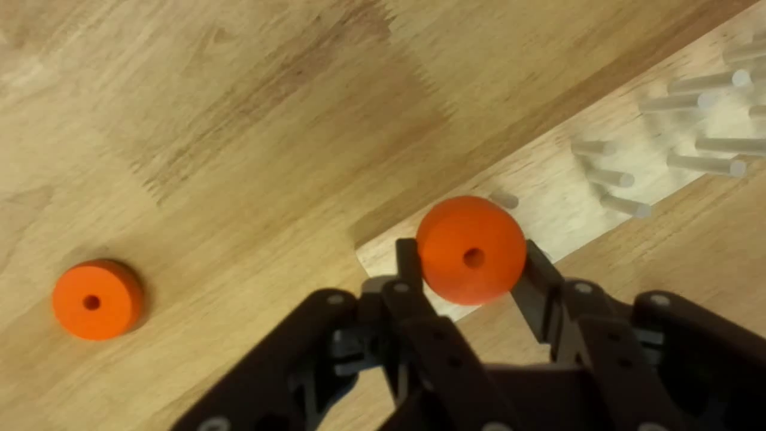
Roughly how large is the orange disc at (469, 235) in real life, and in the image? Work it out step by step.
Physical size ≈ 3.8 cm
Edge pixels: (461, 196), (483, 302)
Size in pixels = √((483 - 461)² + (302 - 196)²) = 108 px
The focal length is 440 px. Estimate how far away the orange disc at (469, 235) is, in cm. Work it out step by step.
Depth = focal length × physical size / size in pixels = 440 × 3.8 / 108 = 15.5 cm
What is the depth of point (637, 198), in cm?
19.5
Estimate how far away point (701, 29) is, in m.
0.194
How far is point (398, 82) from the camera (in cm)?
19.5
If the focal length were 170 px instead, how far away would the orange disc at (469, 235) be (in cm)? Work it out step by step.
Depth = focal length × physical size / size in pixels = 170 × 3.8 / 108 = 6.0 cm
